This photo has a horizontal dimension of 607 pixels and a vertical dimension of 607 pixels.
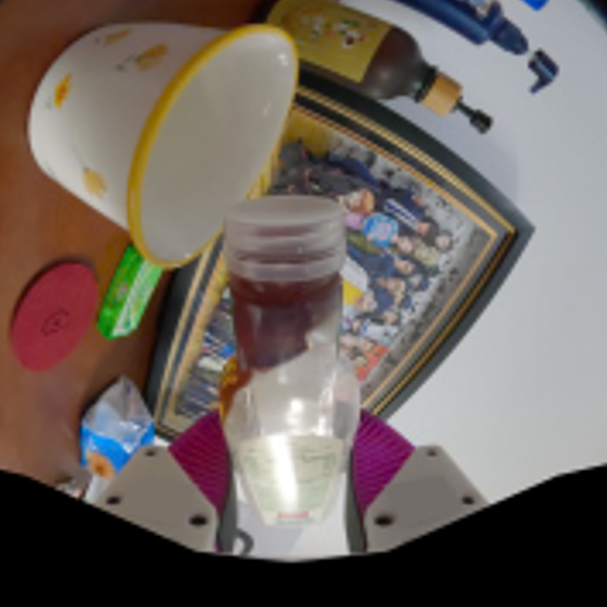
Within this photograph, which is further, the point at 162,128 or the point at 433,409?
the point at 433,409

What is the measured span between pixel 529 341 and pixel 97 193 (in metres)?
0.541

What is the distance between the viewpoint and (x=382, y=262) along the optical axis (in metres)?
0.315

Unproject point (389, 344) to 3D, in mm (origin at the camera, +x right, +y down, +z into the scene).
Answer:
(110, 53, 373)

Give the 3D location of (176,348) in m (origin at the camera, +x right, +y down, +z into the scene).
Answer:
(-0.167, 0.060, 0.368)

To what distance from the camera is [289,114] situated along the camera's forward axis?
0.243 meters

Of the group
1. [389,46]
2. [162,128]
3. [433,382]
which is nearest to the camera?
[162,128]

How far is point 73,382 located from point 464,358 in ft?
1.642

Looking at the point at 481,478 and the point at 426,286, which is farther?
the point at 481,478

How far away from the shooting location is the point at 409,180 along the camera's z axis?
271mm

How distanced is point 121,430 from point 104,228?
21.0cm

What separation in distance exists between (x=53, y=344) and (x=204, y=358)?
23.7 centimetres

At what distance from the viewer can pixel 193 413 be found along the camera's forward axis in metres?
0.452

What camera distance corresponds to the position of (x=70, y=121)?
2.24 inches

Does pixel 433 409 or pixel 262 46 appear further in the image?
pixel 433 409

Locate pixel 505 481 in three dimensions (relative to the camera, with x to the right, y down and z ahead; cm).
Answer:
(56.1, 49.9, 55.4)

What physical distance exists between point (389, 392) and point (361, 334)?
0.340ft

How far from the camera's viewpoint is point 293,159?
0.873 ft

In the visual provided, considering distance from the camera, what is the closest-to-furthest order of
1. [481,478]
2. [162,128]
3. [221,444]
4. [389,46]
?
[162,128] → [221,444] → [389,46] → [481,478]

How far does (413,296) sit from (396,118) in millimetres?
201

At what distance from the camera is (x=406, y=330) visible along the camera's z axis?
36.5 cm

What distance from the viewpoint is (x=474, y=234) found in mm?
297

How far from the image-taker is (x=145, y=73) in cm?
5.0
